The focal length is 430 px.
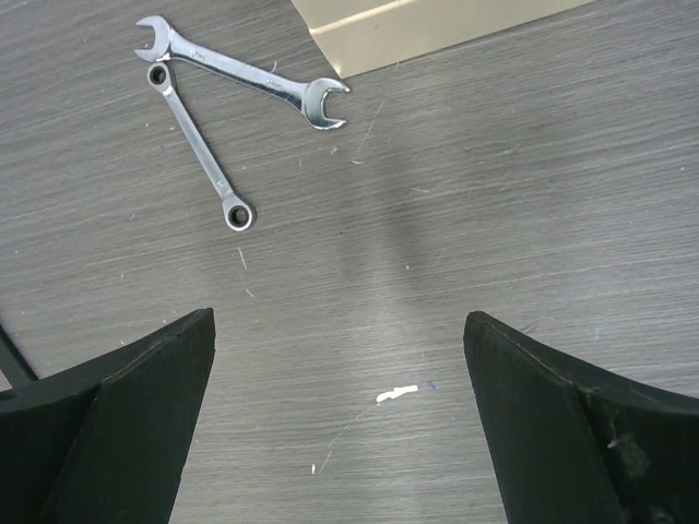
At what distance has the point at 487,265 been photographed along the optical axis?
0.289 m

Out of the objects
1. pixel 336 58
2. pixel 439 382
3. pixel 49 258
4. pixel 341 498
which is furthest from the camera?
pixel 49 258

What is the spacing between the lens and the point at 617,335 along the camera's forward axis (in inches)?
10.96

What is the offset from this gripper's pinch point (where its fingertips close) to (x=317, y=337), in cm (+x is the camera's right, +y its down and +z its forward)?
(-1.7, 3.5, 16.9)

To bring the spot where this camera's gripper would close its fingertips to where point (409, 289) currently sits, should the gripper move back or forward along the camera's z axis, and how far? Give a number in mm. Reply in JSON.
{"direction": "forward", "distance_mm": 152}

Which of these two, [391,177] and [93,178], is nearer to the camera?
[391,177]

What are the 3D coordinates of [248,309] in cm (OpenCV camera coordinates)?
(-7.2, 3.2, 32.7)

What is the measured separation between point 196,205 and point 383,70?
0.167 metres

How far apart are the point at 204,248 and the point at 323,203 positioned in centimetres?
9.9

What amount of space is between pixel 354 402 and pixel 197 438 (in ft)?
0.449

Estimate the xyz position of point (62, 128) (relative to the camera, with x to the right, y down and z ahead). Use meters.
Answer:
(-0.224, -0.111, 0.339)

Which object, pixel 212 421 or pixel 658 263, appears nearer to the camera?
pixel 658 263

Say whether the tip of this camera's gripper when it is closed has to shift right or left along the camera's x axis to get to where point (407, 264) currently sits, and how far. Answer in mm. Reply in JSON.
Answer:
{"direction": "right", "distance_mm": 47}

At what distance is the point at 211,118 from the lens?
1.032 feet

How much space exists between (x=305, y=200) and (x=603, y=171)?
196 mm

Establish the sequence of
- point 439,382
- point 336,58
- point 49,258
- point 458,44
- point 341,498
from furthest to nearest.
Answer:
1. point 49,258
2. point 341,498
3. point 439,382
4. point 458,44
5. point 336,58

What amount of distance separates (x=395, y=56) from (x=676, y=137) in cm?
17.9

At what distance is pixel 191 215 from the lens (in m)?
0.326

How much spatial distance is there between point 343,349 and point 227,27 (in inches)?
9.71

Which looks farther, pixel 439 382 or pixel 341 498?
pixel 341 498

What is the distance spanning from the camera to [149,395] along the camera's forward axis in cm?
10.0

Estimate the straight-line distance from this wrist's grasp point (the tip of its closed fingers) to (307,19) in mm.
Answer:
147

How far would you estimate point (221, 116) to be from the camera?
0.313m

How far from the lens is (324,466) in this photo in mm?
329

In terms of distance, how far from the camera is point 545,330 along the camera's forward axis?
28.7cm

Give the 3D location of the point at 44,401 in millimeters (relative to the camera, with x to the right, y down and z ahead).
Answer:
(-50, 22, 71)

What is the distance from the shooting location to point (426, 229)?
0.294 m
